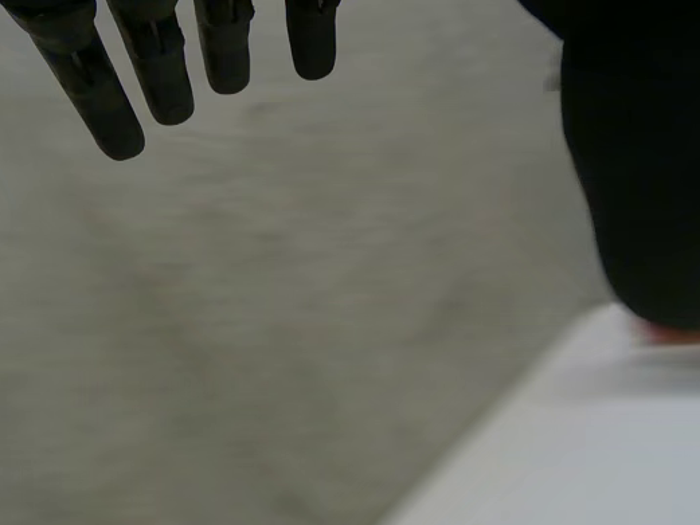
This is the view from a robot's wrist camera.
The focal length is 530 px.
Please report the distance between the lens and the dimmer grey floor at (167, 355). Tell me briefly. About 61.8 cm from the camera.
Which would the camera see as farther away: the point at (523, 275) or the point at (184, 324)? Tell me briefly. The point at (523, 275), I'd say.
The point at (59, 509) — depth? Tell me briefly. About 52.8 cm.
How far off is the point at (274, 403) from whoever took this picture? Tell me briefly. 66.0 cm or so.
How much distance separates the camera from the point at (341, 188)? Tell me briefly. It's 79.3 cm away.
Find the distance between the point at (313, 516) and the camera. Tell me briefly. Its depth is about 64.4 cm.
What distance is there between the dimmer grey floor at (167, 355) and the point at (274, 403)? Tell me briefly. Straight line: 14.7 cm.
